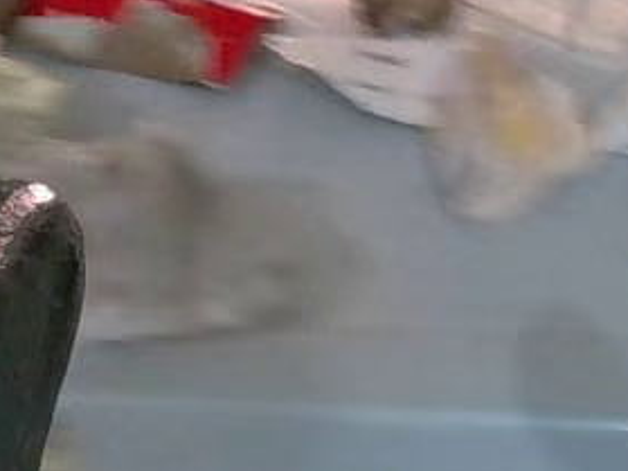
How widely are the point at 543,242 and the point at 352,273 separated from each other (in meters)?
0.067

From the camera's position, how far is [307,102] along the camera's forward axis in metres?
0.389

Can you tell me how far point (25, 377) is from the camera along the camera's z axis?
0.277 feet

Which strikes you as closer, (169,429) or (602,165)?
(169,429)

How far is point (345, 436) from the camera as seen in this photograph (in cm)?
26.1

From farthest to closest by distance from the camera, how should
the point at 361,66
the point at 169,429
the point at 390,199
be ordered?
the point at 361,66 > the point at 390,199 > the point at 169,429

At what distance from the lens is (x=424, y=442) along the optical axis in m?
0.260

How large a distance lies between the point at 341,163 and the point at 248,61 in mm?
91

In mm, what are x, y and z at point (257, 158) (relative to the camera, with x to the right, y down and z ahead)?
(-22, -30, 355)

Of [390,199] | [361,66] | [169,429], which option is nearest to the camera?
[169,429]

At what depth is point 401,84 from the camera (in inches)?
14.83

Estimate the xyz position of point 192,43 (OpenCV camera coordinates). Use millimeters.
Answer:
(-55, -86, 405)

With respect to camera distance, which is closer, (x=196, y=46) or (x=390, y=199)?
(x=390, y=199)

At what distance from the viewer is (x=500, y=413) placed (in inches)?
10.10

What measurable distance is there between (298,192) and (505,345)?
0.100m

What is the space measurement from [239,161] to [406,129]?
0.069 meters

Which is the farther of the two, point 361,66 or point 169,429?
point 361,66

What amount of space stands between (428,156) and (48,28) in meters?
0.194

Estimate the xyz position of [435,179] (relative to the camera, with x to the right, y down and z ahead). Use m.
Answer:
(0.045, -0.022, 0.341)

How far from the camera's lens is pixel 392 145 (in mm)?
360

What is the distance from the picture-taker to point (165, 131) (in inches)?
14.72

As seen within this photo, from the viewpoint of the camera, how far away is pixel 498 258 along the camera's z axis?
0.305m
